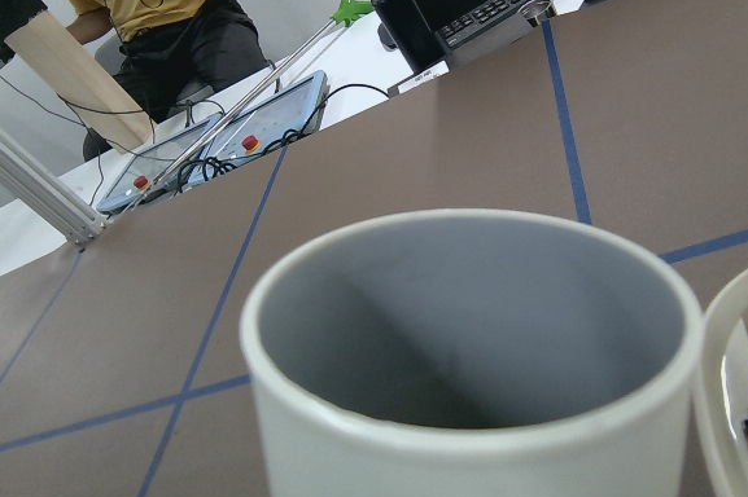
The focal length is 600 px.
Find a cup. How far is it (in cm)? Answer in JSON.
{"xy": [454, 439], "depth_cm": 9.2}
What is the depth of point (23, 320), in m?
0.91
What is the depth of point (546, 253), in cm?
14.8
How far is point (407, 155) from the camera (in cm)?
67.4
